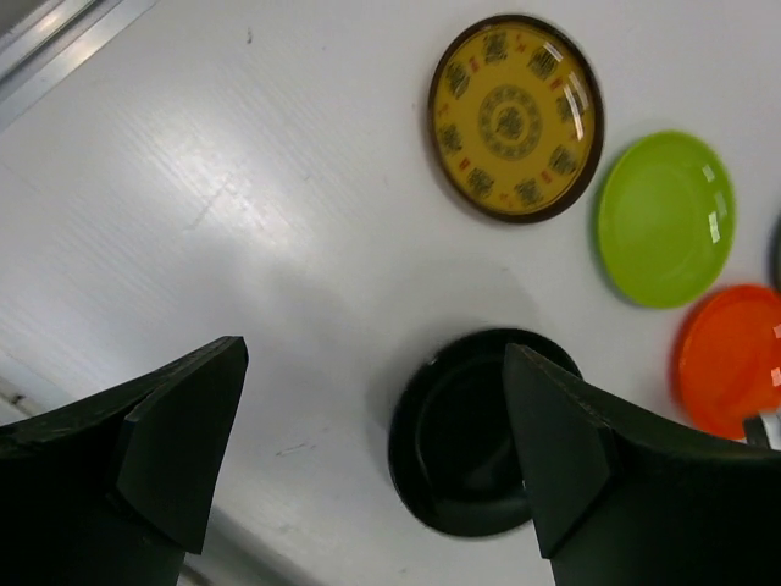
Decreasing the gripper's distance from the brown-gold patterned plate located at x=516, y=112 requires a lateral move to the right.
For the brown-gold patterned plate located at x=516, y=112 to get to the glossy lime green plate located at x=665, y=222, it must be dragged across the image to the right.
For the brown-gold patterned plate located at x=516, y=112 versus the glossy lime green plate located at x=665, y=222 in the camera frame, the vertical direction is up.
